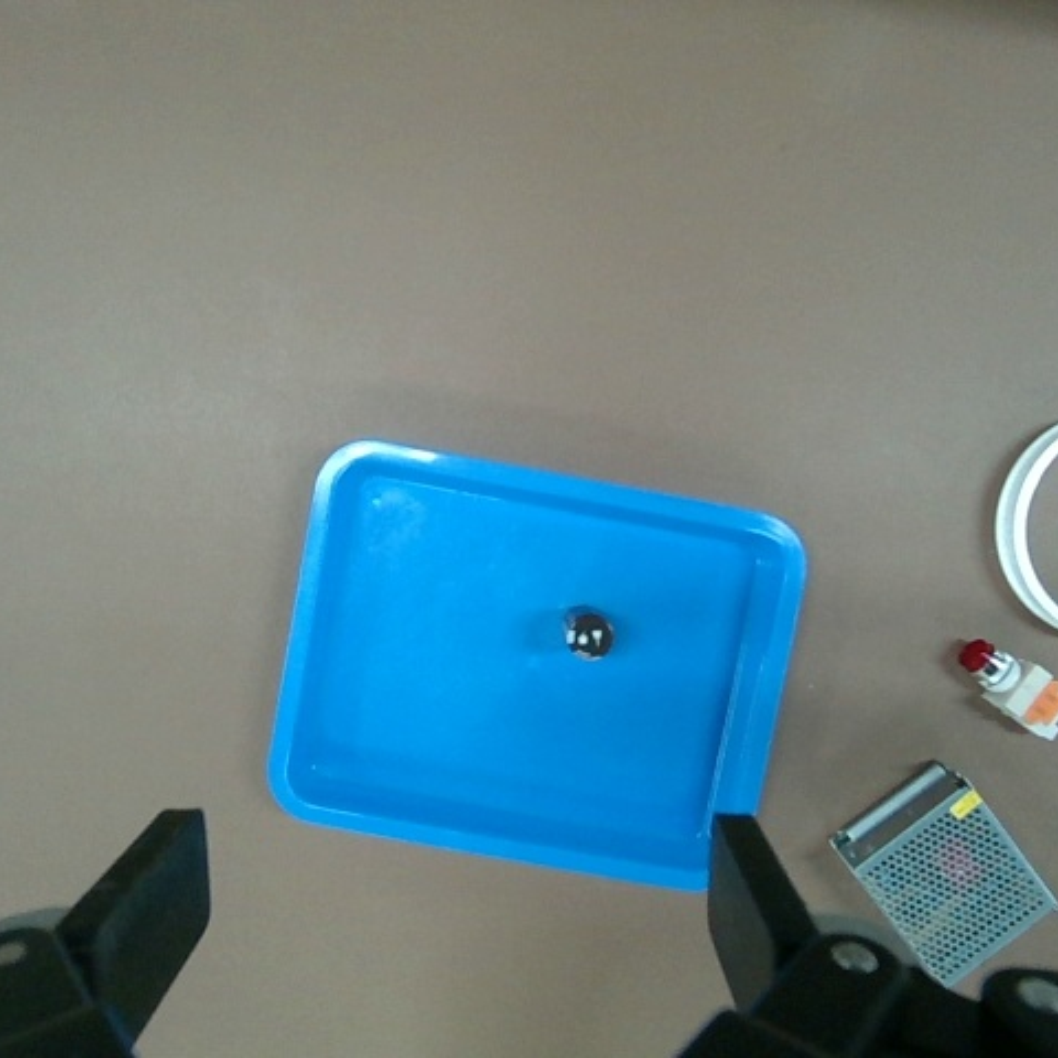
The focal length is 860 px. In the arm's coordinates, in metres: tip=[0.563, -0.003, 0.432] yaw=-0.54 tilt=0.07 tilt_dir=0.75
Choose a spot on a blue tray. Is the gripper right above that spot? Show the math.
Blue tray: pixel (444, 717)
Spot straight below the gripper: (487, 614)
Gap right in the picture ≈ -0.032 m
Gap up in the picture ≈ -0.073 m
Picture right, in the arm's axes = (cos(yaw), sin(yaw)) = (cos(-0.54), sin(-0.54)) = (0.858, -0.514)
Picture up, in the arm's axes = (-sin(yaw), cos(yaw)) = (0.514, 0.858)
Move = gap right × picture right + gap up × picture up = -0.032 × (0.858, -0.514) + (-0.073) × (0.514, 0.858) = (-0.065, -0.046) m
Goal = tip + move = (0.563, -0.003) + (-0.065, -0.046) = (0.498, -0.049) m
Distance to move = √((-0.065)² + (-0.046)²) = 0.080 m
Lined up (within 0.02 m)? 0.080 ≥ 0.02, so no
